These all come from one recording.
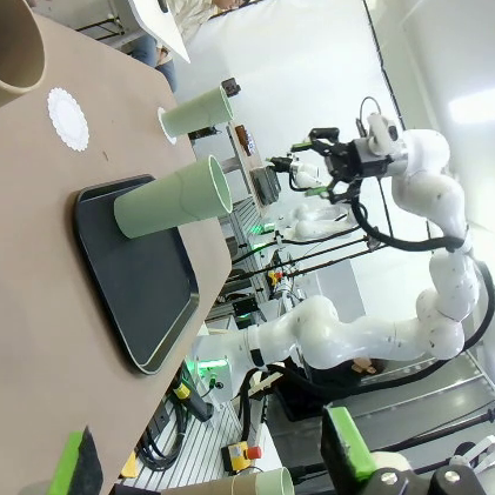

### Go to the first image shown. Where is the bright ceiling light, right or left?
right

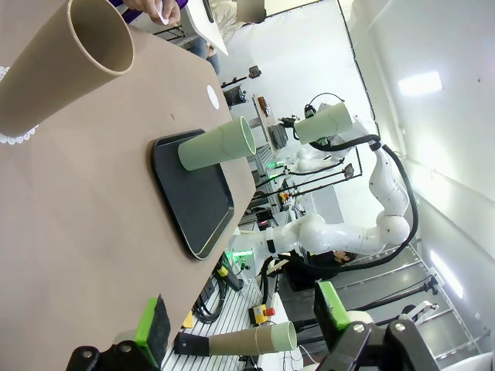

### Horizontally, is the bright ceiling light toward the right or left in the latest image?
right

